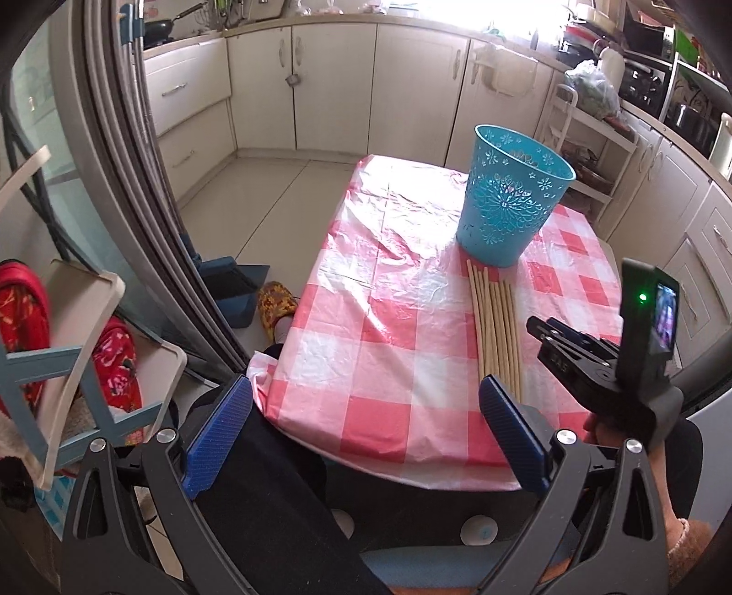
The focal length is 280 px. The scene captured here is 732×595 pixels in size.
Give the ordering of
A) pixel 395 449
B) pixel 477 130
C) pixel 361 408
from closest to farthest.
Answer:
pixel 395 449, pixel 361 408, pixel 477 130

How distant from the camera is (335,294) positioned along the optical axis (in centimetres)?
30.5

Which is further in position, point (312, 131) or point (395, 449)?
point (312, 131)

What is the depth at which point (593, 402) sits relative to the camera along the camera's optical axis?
128 mm

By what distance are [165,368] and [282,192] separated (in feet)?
3.358

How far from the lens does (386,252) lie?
0.352 metres

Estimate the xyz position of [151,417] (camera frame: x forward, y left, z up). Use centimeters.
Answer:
(26.2, 27.4, -15.4)

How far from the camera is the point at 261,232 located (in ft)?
3.286

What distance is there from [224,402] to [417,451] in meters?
0.179

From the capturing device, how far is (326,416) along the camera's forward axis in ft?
0.730

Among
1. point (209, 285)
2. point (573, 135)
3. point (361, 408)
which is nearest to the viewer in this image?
point (361, 408)

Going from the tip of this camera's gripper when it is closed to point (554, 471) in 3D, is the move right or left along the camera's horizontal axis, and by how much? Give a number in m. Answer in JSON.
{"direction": "right", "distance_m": 0.054}

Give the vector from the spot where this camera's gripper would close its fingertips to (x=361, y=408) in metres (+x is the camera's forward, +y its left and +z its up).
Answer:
(0.099, 0.002, -0.061)

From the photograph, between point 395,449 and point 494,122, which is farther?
point 494,122

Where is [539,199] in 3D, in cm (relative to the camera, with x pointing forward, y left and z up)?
(25.0, -19.0, 10.6)

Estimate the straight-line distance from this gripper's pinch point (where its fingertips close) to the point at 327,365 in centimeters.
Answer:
13.1

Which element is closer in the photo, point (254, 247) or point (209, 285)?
point (209, 285)

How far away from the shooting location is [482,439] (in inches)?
8.46

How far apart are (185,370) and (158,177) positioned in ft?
1.234

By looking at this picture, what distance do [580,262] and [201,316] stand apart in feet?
2.229

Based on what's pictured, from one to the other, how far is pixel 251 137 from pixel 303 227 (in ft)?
2.401

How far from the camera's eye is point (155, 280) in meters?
0.323

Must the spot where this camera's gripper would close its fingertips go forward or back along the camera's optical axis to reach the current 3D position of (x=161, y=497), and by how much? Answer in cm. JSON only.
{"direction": "back", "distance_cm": 9.0}

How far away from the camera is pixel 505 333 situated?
0.941ft

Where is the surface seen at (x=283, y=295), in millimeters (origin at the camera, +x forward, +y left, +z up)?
(725, 212, 4)

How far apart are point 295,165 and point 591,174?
1.374 m

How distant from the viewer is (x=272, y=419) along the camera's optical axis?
0.711 feet
